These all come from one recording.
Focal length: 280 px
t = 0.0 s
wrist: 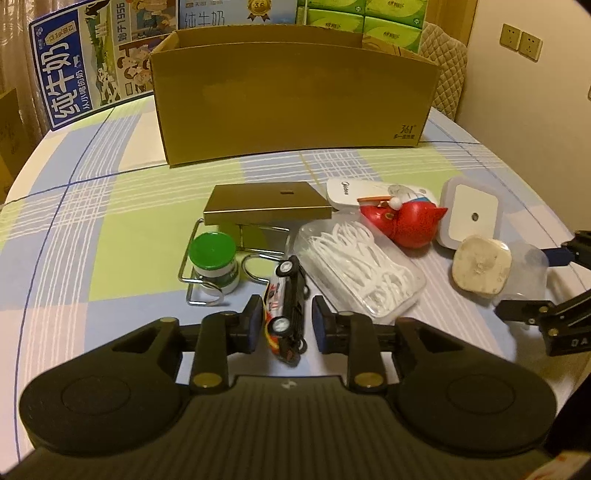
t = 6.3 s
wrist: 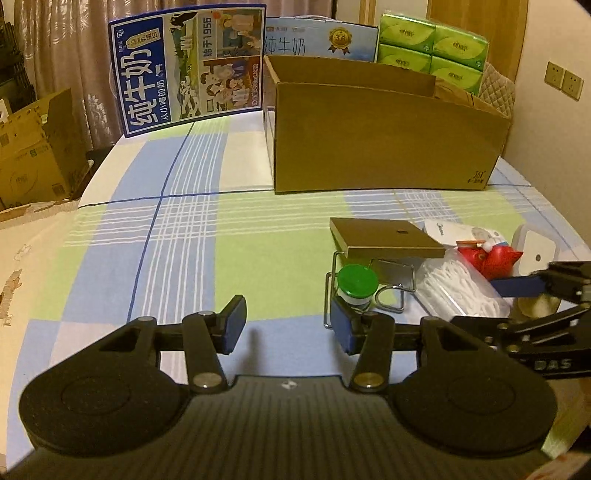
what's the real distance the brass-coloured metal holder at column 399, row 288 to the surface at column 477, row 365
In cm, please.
Straight line: 16.8 centimeters.
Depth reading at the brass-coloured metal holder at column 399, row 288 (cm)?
Its depth is about 21.7 centimeters.
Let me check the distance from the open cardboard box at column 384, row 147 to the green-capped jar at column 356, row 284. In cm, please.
roughly 17.8 centimeters
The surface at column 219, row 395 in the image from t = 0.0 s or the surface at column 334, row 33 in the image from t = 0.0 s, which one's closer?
It's the surface at column 219, row 395 in the image from t = 0.0 s.
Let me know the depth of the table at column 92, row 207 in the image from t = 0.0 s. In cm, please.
Close to 22.8 centimeters.
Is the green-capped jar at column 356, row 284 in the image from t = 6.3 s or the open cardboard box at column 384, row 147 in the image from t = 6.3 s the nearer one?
The green-capped jar is nearer.
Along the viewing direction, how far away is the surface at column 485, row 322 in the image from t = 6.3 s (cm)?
13.5 centimeters from the camera.
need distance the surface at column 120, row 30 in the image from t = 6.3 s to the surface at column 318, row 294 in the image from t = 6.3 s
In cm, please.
Best guess: 47.8 centimeters.
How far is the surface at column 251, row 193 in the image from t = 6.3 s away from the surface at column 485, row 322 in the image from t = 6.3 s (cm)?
Looks like 26.7 centimeters.
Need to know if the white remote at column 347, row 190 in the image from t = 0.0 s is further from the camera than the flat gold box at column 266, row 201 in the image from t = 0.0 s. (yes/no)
yes
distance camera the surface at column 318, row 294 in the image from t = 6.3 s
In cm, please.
That's 21.6 centimeters.
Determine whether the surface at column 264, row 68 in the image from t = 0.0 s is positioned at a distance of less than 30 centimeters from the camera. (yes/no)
yes
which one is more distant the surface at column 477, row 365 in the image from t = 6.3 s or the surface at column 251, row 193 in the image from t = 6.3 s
The surface at column 251, row 193 in the image from t = 6.3 s.
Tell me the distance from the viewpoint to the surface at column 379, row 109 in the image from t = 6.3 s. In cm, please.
Depth: 25.1 centimeters.
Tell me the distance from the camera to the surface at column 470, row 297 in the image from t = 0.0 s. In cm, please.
The surface at column 470, row 297 in the image from t = 0.0 s sits about 18.6 centimeters away.
